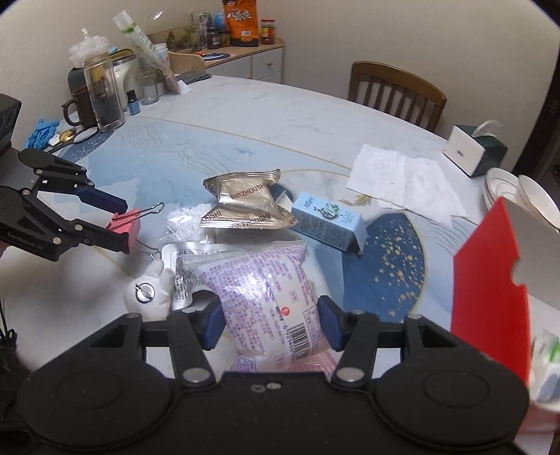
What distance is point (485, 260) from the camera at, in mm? 197
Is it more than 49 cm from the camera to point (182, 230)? no
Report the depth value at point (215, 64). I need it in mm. 724
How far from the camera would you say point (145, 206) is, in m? 0.310
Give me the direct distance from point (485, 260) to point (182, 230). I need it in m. 0.319
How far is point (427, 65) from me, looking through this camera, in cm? 80.8
